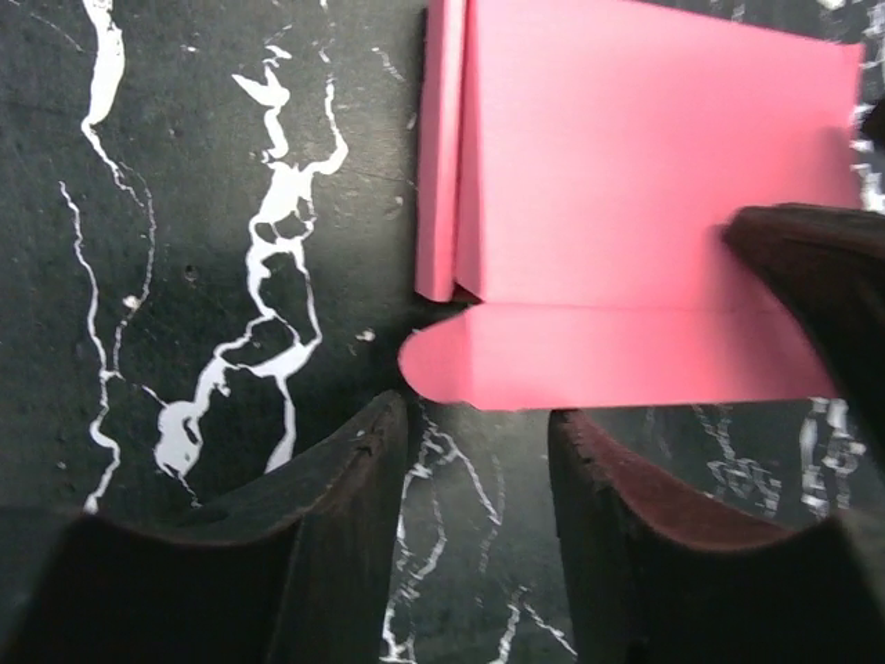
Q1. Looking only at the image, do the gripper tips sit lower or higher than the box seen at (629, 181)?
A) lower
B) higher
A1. A) lower

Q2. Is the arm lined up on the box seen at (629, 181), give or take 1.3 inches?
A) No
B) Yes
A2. A) No

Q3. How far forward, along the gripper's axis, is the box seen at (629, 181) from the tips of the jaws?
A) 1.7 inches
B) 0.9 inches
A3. A) 1.7 inches

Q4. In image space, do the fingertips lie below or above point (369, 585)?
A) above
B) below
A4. A) above

